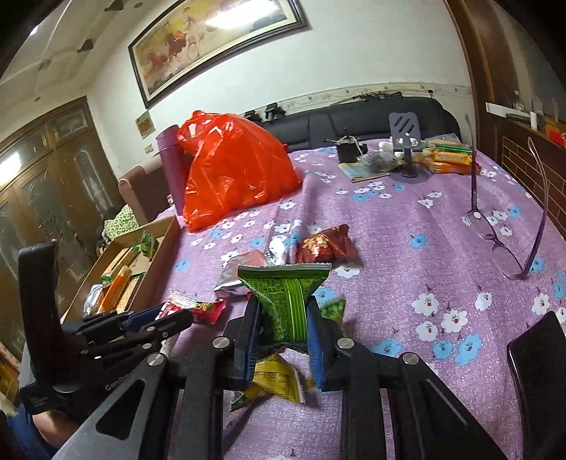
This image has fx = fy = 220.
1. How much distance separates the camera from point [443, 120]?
0.936 m
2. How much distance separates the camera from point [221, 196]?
0.391 m
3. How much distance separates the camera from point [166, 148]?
0.431 m
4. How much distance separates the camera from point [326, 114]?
1.295 m
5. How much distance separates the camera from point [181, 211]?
0.507 m
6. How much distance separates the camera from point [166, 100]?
1.694 m
